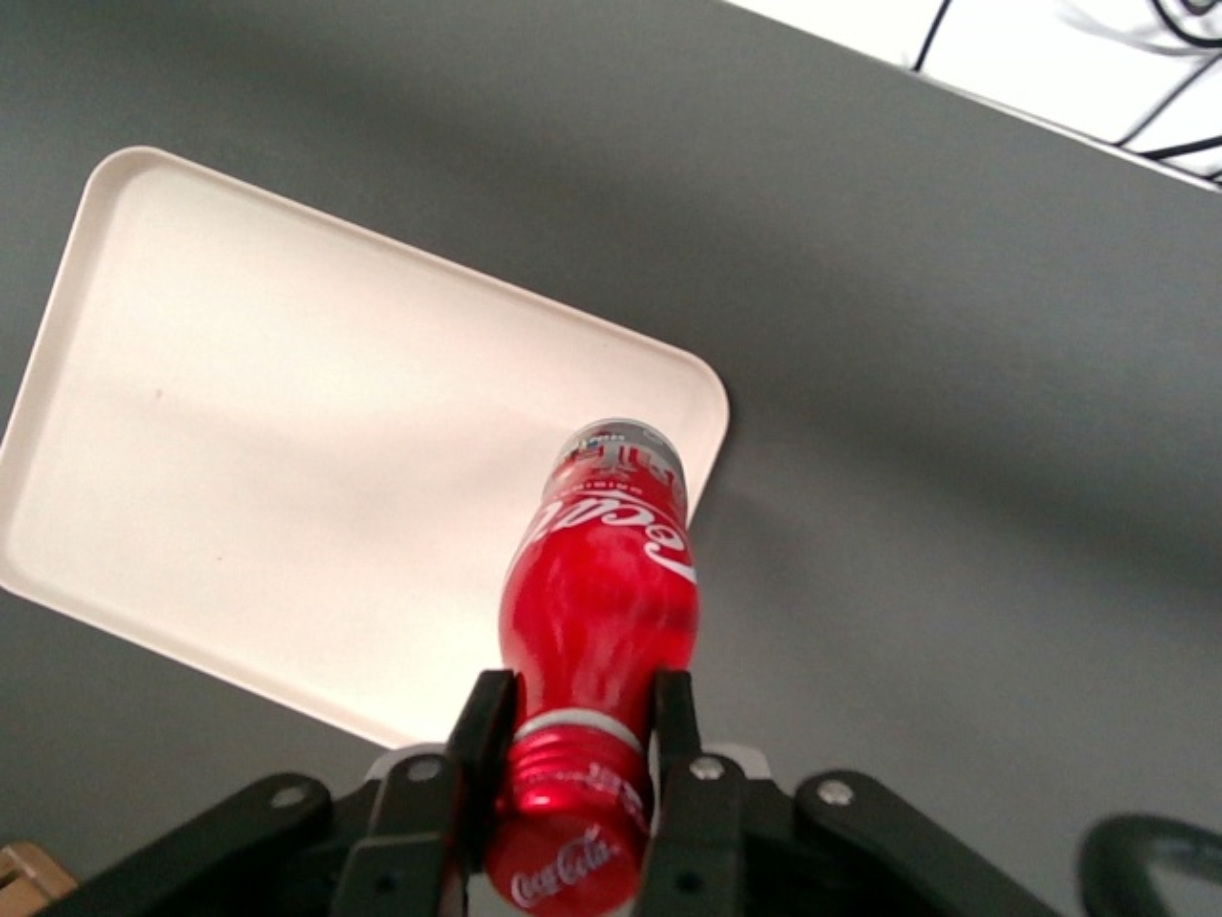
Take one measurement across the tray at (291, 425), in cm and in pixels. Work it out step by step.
Physical span ≈ 26.8 cm
Edges: (259, 693), (427, 254)
Apparent span = √((427 - 259)² + (693 - 254)²) = 470 px
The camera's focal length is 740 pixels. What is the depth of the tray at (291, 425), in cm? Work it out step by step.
Distance = focal length × physical span / apparent span = 740 × 26.8 / 470 = 42.2 cm
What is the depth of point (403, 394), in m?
0.410
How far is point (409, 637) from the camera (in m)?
0.416
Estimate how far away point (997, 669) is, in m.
0.408
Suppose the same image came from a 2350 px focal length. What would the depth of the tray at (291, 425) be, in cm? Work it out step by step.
Distance = focal length × physical span / apparent span = 2350 × 26.8 / 470 = 134.0 cm
